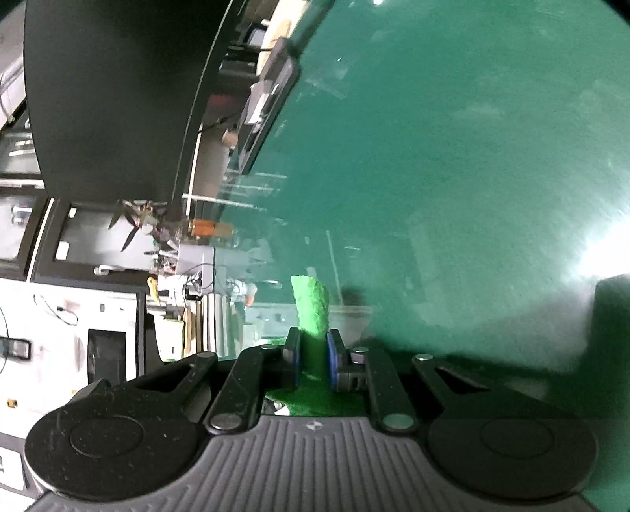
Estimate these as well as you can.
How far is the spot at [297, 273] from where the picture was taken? about 272 millimeters
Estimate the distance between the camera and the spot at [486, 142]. about 111 millimeters
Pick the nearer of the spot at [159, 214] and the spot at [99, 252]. the spot at [159, 214]
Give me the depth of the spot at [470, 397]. about 62 millimeters
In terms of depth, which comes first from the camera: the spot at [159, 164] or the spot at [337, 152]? the spot at [337, 152]
